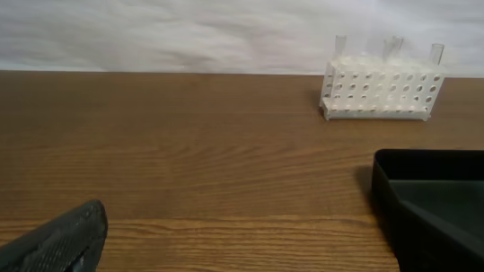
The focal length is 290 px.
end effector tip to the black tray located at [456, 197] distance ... 14.0 inches
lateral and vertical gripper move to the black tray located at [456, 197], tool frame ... right: 9.6 inches, then down: 6.6 inches
